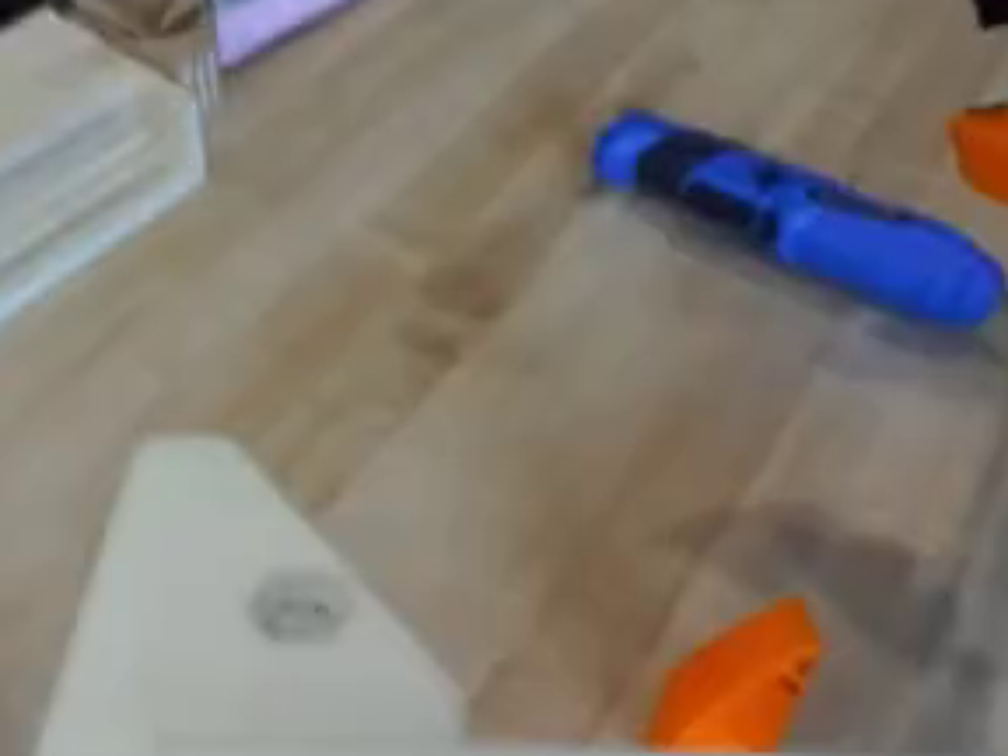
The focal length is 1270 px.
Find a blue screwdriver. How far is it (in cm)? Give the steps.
Location: (838, 236)
Edge pixels: (798, 271), (833, 183)
Apparent size = √((833 − 798)² + (271 − 183)²) = 95 px
Actual size ≈ 4.5 cm
Distance = focal length × actual size ÷ apparent size = 1270 × 4.5 ÷ 95 = 60.2 cm
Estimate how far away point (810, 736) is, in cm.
46.0
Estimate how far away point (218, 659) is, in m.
0.10
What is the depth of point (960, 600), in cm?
50.4
